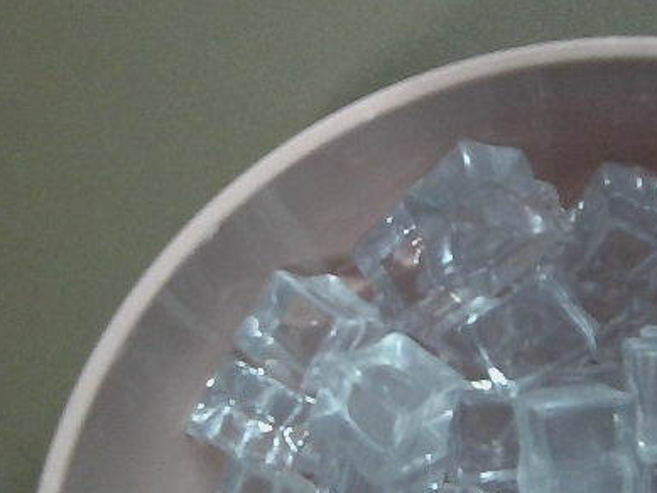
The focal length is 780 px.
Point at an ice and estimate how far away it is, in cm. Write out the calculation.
Location: (578, 471)
Edge pixels: (520, 452), (635, 449)
Size in pixels = √((635 − 520)² + (452 − 449)²) = 115 px
Actual size ≈ 2.4 cm
Distance = focal length × actual size ÷ size in pixels = 780 × 2.4 ÷ 115 = 16.3 cm
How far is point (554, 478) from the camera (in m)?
0.16
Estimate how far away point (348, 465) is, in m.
0.17
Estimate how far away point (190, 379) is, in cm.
16.0
